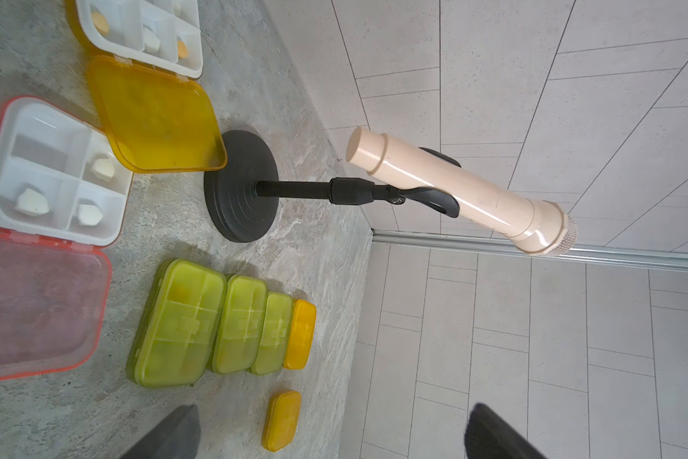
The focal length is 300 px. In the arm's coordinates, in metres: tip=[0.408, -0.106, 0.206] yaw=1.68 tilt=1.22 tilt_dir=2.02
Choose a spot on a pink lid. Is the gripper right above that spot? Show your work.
Pink lid: pixel (23, 310)
Going straight down, the gripper lands at: (5, 325)
Error right in the image ≈ 0.008 m
Error up in the image ≈ 0.005 m
Image right, in the arm's axes = (cos(yaw), sin(yaw)) = (cos(1.68), sin(1.68)) = (-0.109, 0.994)
Image up, in the arm's axes = (-sin(yaw), cos(yaw)) = (-0.994, -0.109)
Move = error right × image right + error up × image up = 0.008 × (-0.109, 0.994) + 0.005 × (-0.994, -0.109) = (-0.006, 0.007) m
Goal = tip + move = (0.408, -0.106) + (-0.006, 0.007) = (0.402, -0.099) m
Length of the move = √((-0.006)² + 0.007²) = 0.009 m
Lined up (within 0.02 m)? 0.009 < 0.02, so yes
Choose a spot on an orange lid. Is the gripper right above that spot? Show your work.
Orange lid: pixel (145, 99)
Going straight down, the gripper lands at: (5, 325)
Error right in the image ≈ 0.080 m
Error up in the image ≈ 0.127 m
Image right, in the arm's axes = (cos(yaw), sin(yaw)) = (cos(1.68), sin(1.68)) = (-0.109, 0.994)
Image up, in the arm's axes = (-sin(yaw), cos(yaw)) = (-0.994, -0.109)
Move = error right × image right + error up × image up = 0.080 × (-0.109, 0.994) + 0.127 × (-0.994, -0.109) = (-0.135, 0.066) m
Goal = tip + move = (0.408, -0.106) + (-0.135, 0.066) = (0.273, -0.040) m
Length of the move = √((-0.135)² + 0.066²) = 0.150 m
Lined up (within 0.02 m)? 0.150 ≥ 0.02, so no
